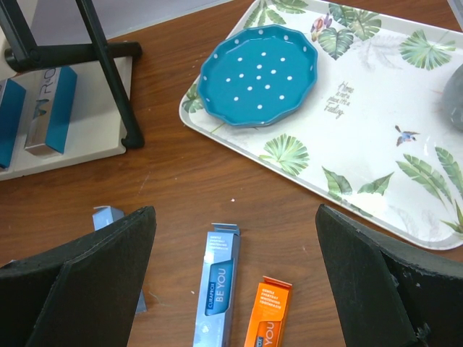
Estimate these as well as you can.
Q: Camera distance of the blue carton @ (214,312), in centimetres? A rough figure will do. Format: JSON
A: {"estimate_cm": 35}
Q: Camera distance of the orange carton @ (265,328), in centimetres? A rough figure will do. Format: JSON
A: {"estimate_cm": 33}
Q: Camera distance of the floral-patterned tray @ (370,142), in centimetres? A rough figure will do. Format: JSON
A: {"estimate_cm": 39}
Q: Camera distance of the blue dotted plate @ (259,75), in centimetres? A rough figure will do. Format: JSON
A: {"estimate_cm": 46}
